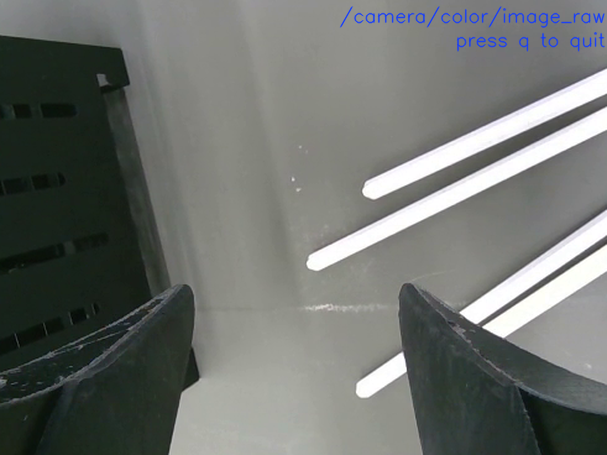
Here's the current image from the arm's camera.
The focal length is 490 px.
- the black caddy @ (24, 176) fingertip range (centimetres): 13.7
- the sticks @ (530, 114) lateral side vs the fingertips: right
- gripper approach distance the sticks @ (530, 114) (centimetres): 5.3
